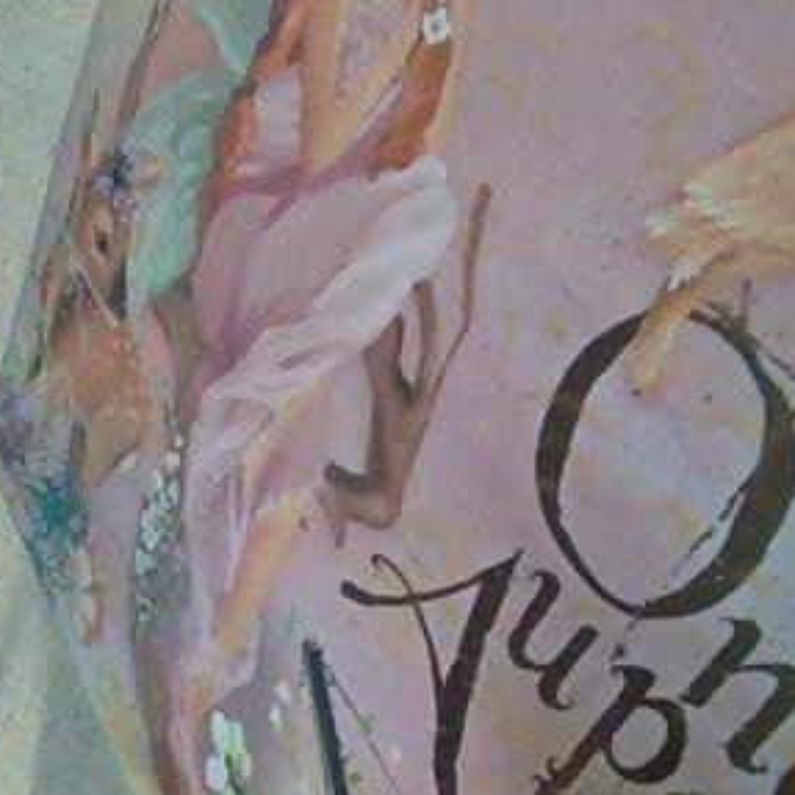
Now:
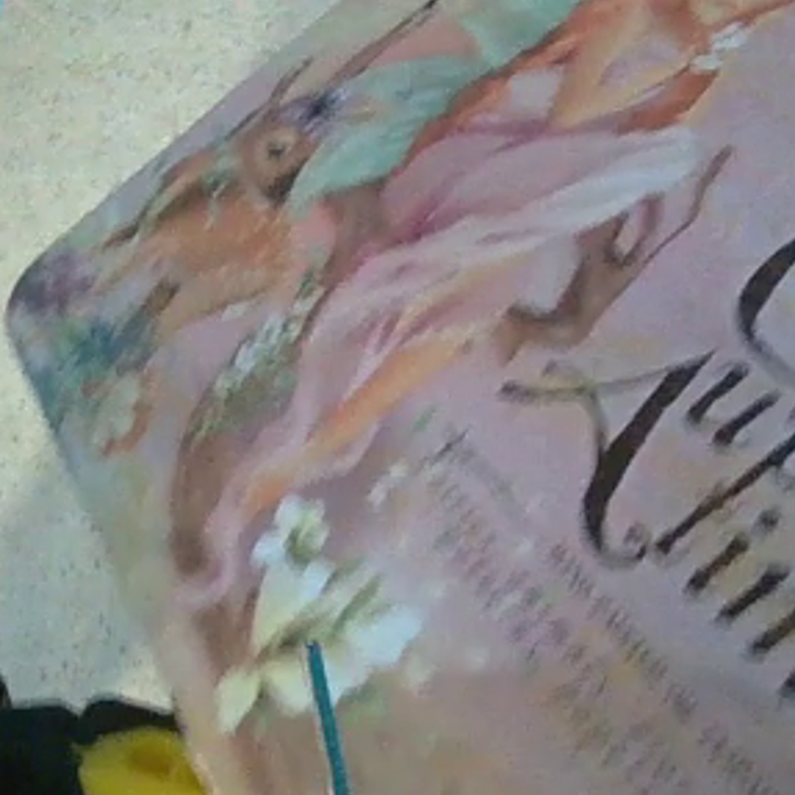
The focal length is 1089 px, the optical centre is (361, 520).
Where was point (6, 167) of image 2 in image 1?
out of view
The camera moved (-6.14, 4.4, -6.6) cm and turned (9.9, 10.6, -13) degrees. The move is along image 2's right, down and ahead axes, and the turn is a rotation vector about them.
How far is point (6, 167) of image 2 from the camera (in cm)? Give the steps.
In image 1: out of view, so can't triangulate
Estimated depth ≈ 56.1 cm
